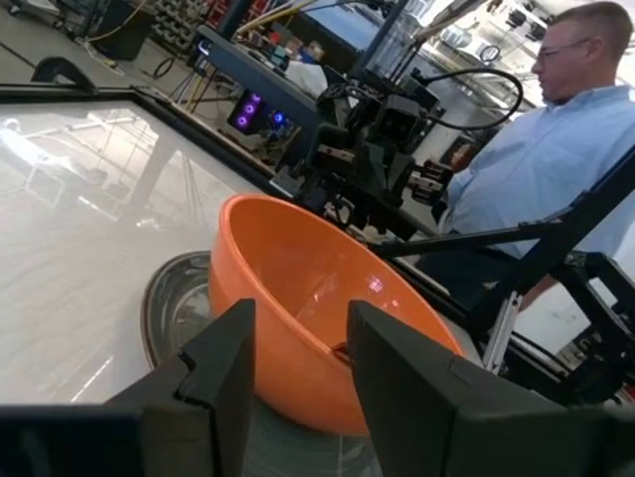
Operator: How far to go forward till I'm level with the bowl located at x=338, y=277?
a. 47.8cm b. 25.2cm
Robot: b.
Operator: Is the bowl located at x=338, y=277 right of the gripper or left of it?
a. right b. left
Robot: a.
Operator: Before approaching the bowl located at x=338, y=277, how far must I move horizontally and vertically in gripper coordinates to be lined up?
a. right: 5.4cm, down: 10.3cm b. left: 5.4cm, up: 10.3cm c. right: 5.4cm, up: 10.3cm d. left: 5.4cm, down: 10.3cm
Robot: a.
